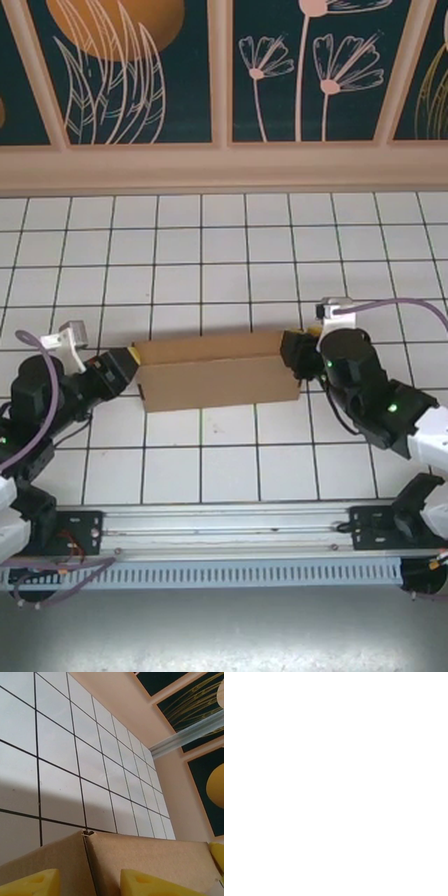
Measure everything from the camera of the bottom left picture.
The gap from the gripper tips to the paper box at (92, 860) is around 0.8 centimeters.
